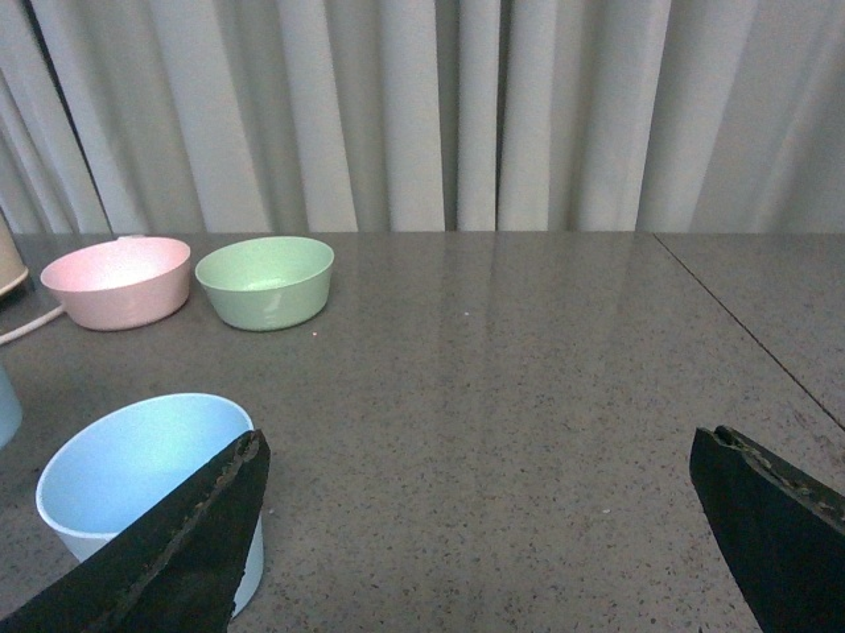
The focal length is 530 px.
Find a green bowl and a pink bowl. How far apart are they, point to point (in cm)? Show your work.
Green bowl: at (268, 300), depth ≈ 41.8 cm
Pink bowl: at (139, 296), depth ≈ 43.2 cm
Difference in the image plane ≈ 11.2 cm
Depth difference = 43.2 - 41.8 = 1.4 cm
Distance = sqrt(difference in the image plane^2 + depth difference^2) = sqrt(11.2^2 + 1.4^2) = 11.3 cm
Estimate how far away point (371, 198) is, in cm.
66.4
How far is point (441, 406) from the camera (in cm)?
35.6
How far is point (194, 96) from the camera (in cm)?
58.2
